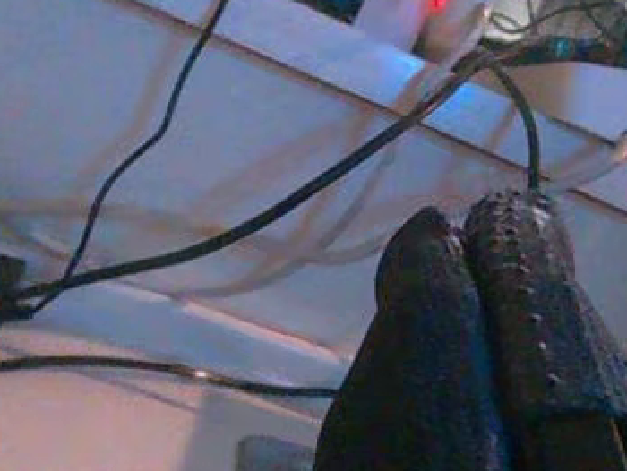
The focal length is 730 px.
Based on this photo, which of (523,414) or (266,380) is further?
(266,380)

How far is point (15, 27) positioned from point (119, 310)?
0.17m

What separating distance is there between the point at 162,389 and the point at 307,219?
0.13m

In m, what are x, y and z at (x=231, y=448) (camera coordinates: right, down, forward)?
(-0.043, 0.115, 0.408)

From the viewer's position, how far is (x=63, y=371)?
0.42 metres

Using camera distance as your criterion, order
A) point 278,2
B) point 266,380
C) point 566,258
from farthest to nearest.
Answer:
point 266,380
point 278,2
point 566,258

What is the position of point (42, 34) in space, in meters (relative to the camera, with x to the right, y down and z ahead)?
(-0.150, -0.113, 0.420)

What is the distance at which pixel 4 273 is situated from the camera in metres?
0.43

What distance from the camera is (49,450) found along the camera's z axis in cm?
35.7

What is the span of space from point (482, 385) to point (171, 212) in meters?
0.39

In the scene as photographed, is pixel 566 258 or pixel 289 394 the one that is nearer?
pixel 566 258

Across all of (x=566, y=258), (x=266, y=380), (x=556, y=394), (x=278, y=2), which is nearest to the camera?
(x=556, y=394)

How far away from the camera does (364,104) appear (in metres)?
0.44

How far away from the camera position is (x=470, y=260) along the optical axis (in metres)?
0.08

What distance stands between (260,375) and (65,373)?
0.381 feet

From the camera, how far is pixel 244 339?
1.563 feet

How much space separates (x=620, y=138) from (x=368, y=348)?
1.291ft

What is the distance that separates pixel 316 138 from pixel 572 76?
0.16 metres

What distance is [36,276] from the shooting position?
44.9 centimetres

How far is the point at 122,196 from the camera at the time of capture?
0.44 m

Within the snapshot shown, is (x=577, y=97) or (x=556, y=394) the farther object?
(x=577, y=97)

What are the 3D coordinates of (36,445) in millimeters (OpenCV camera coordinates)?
(-126, 96, 358)

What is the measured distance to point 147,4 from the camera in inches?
16.18
